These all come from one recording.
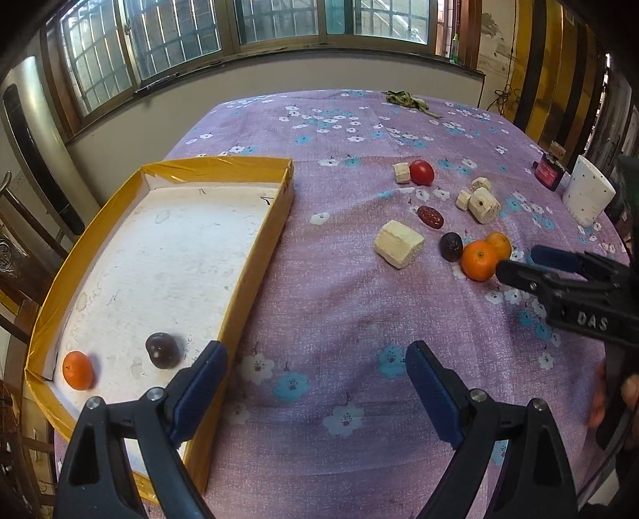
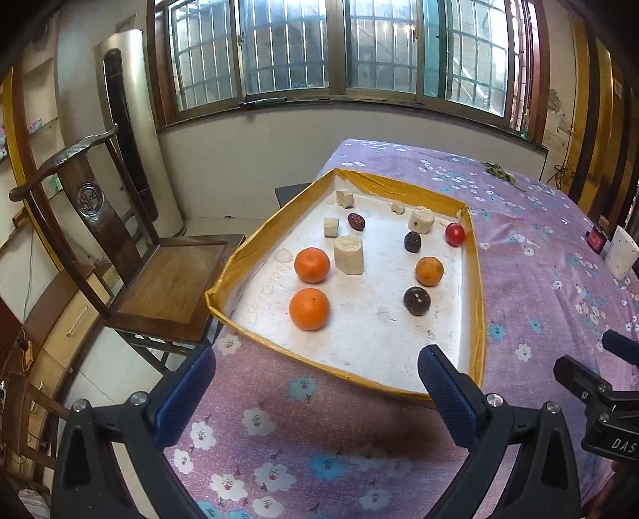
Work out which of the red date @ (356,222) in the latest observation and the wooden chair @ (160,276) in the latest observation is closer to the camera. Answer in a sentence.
It looks like the red date is nearer.

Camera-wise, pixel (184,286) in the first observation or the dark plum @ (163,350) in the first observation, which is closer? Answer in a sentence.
The dark plum @ (163,350) in the first observation is in front.

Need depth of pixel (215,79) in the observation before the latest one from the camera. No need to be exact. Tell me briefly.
Depth: 87 centimetres.

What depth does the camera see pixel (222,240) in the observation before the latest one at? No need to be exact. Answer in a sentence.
I'd estimate 22 centimetres.

